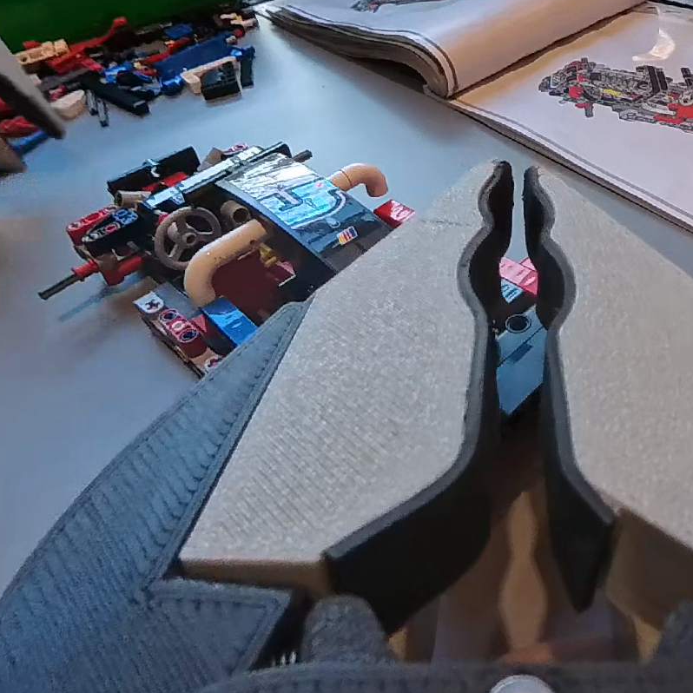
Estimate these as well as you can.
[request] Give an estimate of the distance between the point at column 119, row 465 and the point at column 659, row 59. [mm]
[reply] 399
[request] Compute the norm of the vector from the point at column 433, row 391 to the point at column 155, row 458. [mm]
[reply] 30
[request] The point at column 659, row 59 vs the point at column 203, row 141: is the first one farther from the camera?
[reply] No.
